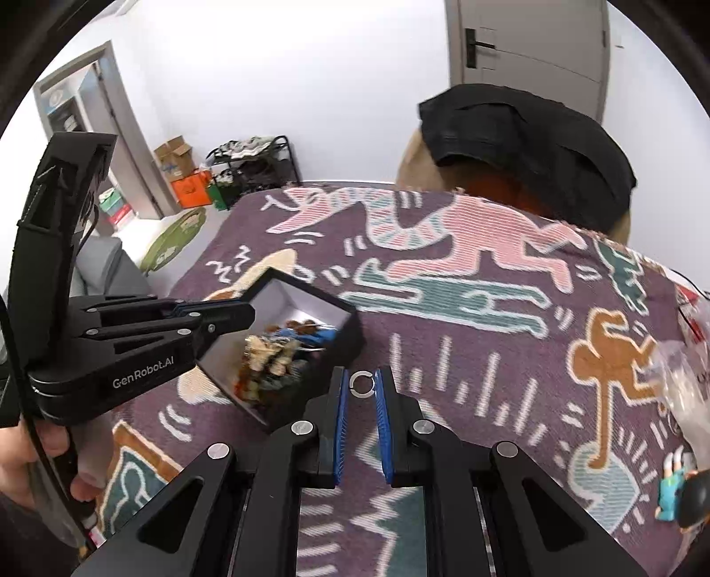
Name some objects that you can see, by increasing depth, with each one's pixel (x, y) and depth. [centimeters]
- black jacket: [563, 156], 34.4 cm
- black metal rack: [275, 166], 154.9 cm
- cardboard box: [174, 157], 167.7 cm
- green floor mat: [170, 243], 182.6 cm
- orange box: [191, 191], 198.0 cm

